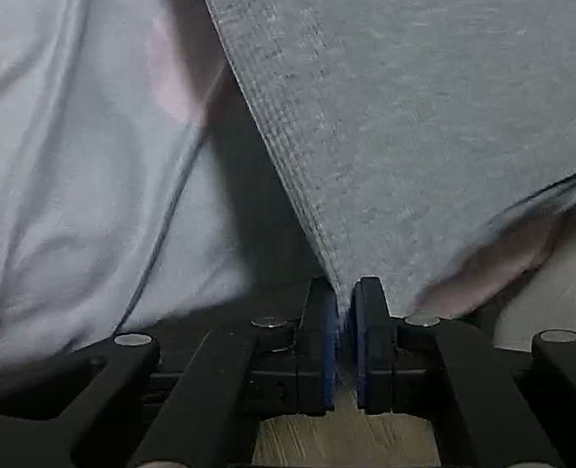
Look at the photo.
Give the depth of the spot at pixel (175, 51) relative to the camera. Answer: approximately 0.229 meters
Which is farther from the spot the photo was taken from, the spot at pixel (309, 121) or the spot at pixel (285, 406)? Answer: the spot at pixel (309, 121)
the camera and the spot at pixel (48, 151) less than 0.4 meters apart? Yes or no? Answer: yes
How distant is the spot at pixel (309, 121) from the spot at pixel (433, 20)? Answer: approximately 0.094 meters
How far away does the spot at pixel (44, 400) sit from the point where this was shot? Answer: approximately 0.085 meters
